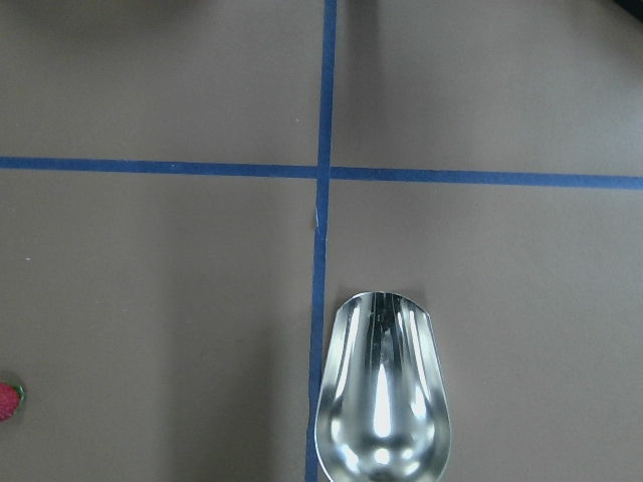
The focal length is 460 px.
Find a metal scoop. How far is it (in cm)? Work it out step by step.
Location: (383, 429)
Edges: (322, 387), (443, 387)
Size in pixels = 443 - 322 = 121 px
Physical size ≈ 9.2 cm
Distance = focal length · physical size / size in pixels = 460 · 9.2 / 121 = 35.0 cm
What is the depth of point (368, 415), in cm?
34.6
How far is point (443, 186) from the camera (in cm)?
37.1
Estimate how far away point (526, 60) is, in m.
0.370
